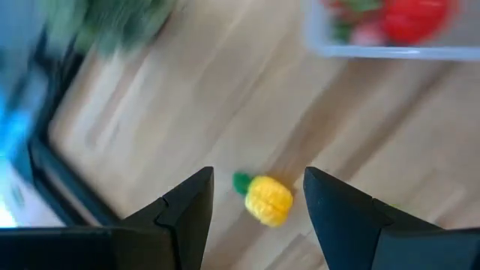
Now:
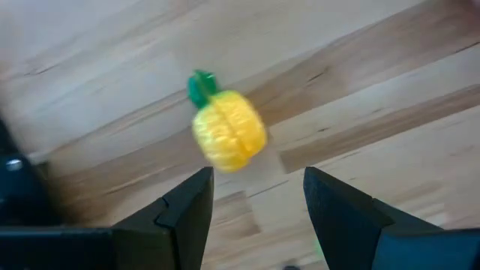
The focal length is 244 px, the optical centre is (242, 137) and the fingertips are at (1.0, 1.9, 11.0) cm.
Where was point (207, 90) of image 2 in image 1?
[244, 183]
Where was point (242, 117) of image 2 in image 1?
[268, 191]
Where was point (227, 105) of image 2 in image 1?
[257, 188]
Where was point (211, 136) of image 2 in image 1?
[257, 209]
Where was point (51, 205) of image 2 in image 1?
out of view
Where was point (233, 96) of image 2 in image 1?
[259, 180]
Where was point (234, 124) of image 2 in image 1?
[265, 197]
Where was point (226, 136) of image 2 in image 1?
[264, 206]
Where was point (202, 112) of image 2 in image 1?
[246, 198]
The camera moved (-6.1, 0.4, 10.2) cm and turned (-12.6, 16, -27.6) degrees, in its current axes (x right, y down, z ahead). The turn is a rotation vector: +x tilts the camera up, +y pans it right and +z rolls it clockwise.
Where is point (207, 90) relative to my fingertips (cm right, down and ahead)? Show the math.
Same point in image 1: (244, 183)
Lens distortion: small
Without the rotation = (244, 183) rotated by (12.6, -16, 27.6) degrees = (167, 110)
Disparity in x = 167 - 207 = -40 px
Pixels from centre = 167 - 242 = -75 px
Depth = (focal length * move right - pixels from centre * move ahead) / disparity = (244 * (-6.1) - (-75) * 10.2) / (-40) = (-1488.4 - (-765)) / (-40) = -723.4 / (-40) = 18.1 cm
Right of the camera = (x - centre x) * depth / focal length = (207 - 242) * 18.1 / 244 = -2.6 cm
Down from the camera = (y - centre y) * depth / focal length = (90 - 137) * 18.1 / 244 = -3.5 cm
Offset = (right, down, depth) - fingertips = (-2.6, -3.5, 18.1) - (1.0, 1.9, 11.0) = (-3.6, -5.4, 7.1) cm
Between the fingers? no
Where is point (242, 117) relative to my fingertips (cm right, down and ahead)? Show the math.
Same point in image 1: (268, 191)
Lens distortion: small
Without the rotation = (268, 191) rotated by (12.6, -16, 27.6) degrees = (187, 128)
Disparity in x = 187 - 242 = -55 px
Pixels from centre = 187 - 242 = -55 px
Depth = (focal length * move right - pixels from centre * move ahead) / disparity = (244 * (-6.1) - (-55) * 10.2) / (-55) = (-1488.4 - (-561)) / (-55) = -927.4 / (-55) = 16.9 cm
Right of the camera = (x - centre x) * depth / focal length = (242 - 242) * 16.9 / 244 = 0.0 cm
Down from the camera = (y - centre y) * depth / focal length = (117 - 137) * 16.9 / 244 = -1.4 cm
Offset = (right, down, depth) - fingertips = (0.0, -1.4, 16.9) - (1.0, 1.9, 11.0) = (-1.0, -3.3, 5.9) cm
Between the fingers? no
